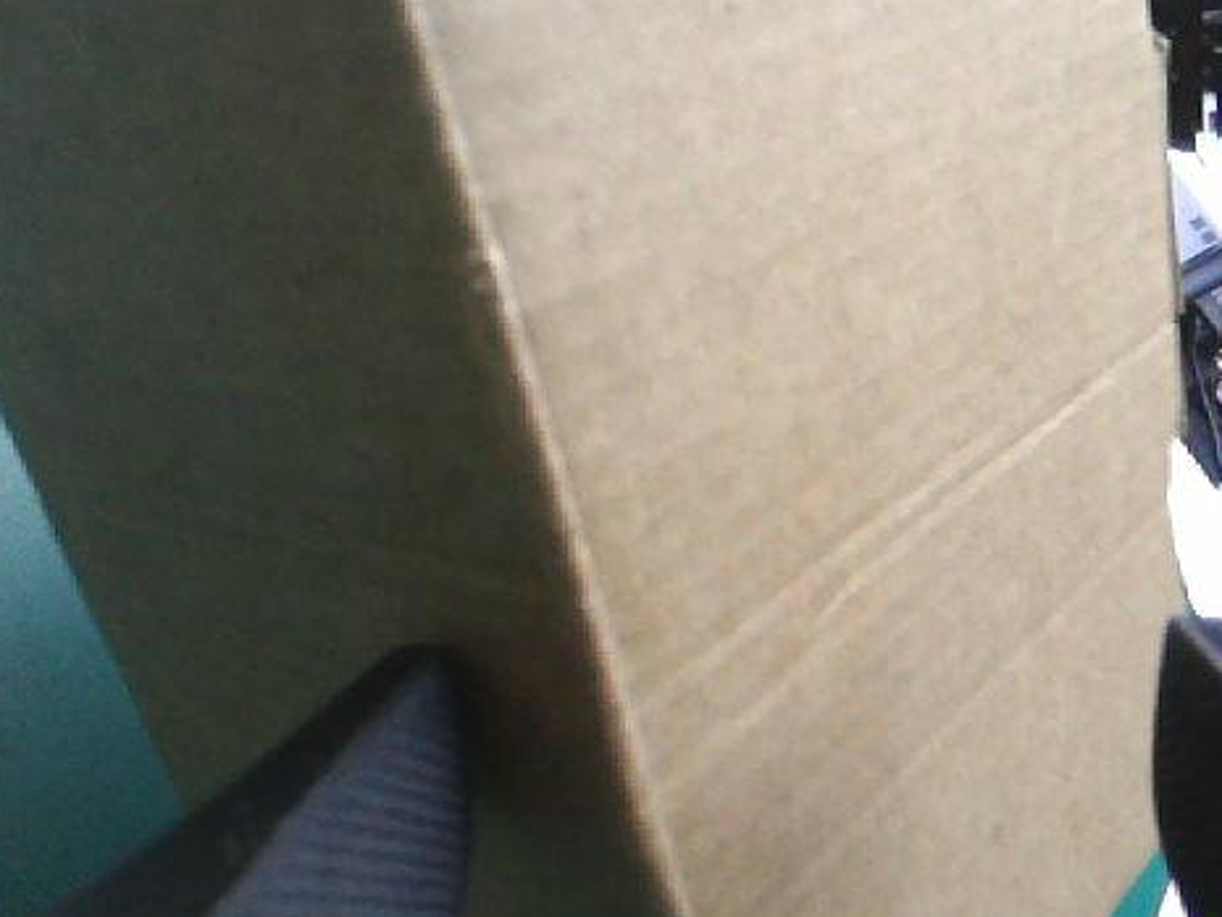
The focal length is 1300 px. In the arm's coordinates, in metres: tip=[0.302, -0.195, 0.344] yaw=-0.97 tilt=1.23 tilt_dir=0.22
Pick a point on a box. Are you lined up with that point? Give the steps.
Box: pixel (589, 253)
Going straight down, the gripper lands at: (735, 760)
Error right in the picture ≈ -0.039 m
Error up in the picture ≈ 0.025 m
Picture right, in the arm's axes = (cos(yaw), sin(yaw)) = (cos(-0.97), sin(-0.97)) = (0.565, -0.825)
Picture up, in the arm's axes = (-sin(yaw), cos(yaw)) = (0.825, 0.565)
Move = error right × picture right + error up × picture up = -0.039 × (0.565, -0.825) + 0.025 × (0.825, 0.565) = (-0.001, 0.046) m
New position = tip + move = (0.302, -0.195) + (-0.001, 0.046) = (0.301, -0.149) m
Distance to move = √((-0.001)² + 0.046²) = 0.046 m
Lined up (within 0.02 m)? 0.046 ≥ 0.02, so no
